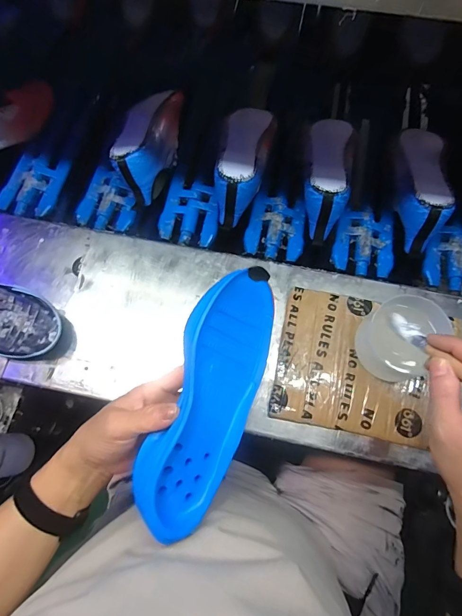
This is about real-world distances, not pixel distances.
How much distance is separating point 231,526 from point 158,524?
70mm

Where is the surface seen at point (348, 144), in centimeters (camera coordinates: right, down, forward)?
(18.7, -26.0, 56.5)

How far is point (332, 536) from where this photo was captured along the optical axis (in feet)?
1.591

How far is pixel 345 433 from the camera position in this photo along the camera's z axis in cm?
44.3

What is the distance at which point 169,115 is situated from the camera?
59.4cm

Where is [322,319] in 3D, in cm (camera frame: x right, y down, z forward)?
(12.4, 1.6, 48.0)

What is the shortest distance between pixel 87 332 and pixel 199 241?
0.732ft

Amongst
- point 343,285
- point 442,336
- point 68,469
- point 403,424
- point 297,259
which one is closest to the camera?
point 442,336

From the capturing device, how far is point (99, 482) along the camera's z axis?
1.194ft

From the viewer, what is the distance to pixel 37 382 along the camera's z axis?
1.562 ft

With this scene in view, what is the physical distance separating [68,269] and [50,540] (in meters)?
0.343

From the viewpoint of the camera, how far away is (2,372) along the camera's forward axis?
1.575 feet

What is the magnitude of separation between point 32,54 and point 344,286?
0.812 metres

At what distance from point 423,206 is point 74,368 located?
0.528 meters

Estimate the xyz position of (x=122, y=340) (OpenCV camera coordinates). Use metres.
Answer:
(-0.151, 0.045, 0.493)

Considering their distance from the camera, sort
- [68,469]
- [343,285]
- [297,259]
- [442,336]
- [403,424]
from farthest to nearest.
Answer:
1. [297,259]
2. [343,285]
3. [403,424]
4. [68,469]
5. [442,336]

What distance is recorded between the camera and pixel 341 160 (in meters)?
0.537

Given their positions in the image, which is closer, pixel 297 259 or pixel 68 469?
pixel 68 469

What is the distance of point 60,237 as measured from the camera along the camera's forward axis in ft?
1.786

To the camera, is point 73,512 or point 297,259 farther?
point 297,259

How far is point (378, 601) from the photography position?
1.523 ft

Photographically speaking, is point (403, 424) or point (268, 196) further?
point (268, 196)

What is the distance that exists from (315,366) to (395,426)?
119mm
